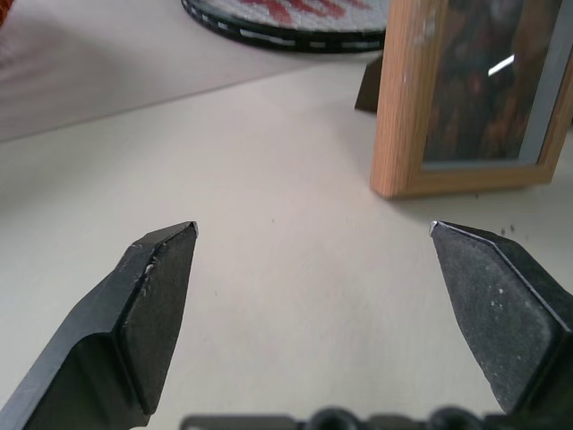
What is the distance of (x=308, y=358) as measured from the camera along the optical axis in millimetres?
138

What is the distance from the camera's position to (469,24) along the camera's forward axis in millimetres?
162

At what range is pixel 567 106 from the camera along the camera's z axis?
0.187 meters

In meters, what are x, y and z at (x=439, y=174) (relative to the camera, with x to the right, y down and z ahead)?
(0.083, -0.023, 0.191)

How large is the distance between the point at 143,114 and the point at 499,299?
0.228 m

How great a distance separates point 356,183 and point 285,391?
0.126 m

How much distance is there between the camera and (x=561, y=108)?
7.39 inches

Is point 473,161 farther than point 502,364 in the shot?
Yes

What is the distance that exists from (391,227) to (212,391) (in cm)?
12.1

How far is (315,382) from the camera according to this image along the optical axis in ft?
0.434

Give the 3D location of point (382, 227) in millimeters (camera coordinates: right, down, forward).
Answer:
(52, 6, 190)

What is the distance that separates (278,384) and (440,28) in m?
0.164

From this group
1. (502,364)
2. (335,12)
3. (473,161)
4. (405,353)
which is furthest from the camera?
(335,12)

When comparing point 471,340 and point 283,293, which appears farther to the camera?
point 283,293

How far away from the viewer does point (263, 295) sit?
0.508 feet

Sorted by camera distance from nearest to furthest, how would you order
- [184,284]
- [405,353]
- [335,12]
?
[184,284] < [405,353] < [335,12]

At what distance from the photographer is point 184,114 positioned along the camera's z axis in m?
0.237

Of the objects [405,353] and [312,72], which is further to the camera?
[312,72]

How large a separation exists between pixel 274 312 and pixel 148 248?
0.278 ft

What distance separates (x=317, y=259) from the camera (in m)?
0.172

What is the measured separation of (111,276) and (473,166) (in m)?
0.191

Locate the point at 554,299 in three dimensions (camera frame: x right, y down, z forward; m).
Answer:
(0.049, 0.015, 0.063)

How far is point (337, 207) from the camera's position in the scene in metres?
0.197
